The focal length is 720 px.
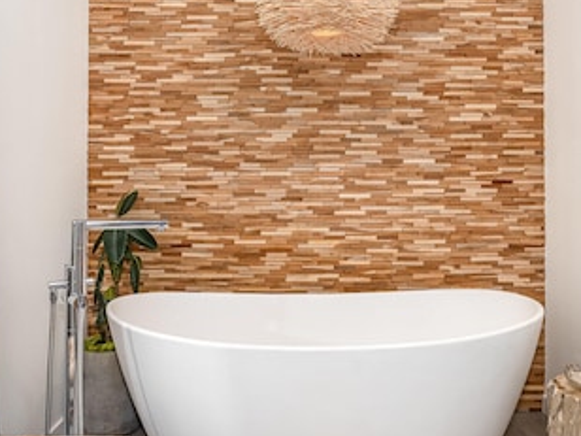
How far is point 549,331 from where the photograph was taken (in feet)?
11.8

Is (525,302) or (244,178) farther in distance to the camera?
(244,178)

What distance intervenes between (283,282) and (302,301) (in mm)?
295

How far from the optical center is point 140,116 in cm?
359

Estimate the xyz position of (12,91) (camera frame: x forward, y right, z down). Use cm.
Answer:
(260, -102, -46)

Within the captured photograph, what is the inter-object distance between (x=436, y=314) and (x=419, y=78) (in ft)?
3.87

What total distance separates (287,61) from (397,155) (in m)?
0.73

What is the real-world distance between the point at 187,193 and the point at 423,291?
1.25 m

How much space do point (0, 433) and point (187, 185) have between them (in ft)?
4.94

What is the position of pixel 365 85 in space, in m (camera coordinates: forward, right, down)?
(3.60, 0.38, -0.67)

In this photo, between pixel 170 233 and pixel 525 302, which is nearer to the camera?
pixel 525 302

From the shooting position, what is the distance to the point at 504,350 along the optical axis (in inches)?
95.0

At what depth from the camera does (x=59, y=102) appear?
10.3ft

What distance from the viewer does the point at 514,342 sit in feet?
7.98

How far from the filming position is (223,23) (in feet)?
11.7

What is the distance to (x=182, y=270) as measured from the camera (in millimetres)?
3633

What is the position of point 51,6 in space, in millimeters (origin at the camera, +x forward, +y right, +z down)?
(3016, -1023, -907)

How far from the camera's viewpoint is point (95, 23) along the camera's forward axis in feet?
11.7

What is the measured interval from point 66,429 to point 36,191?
3.18 ft

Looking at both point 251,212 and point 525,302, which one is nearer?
point 525,302

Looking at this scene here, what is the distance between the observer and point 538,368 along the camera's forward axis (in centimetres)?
366
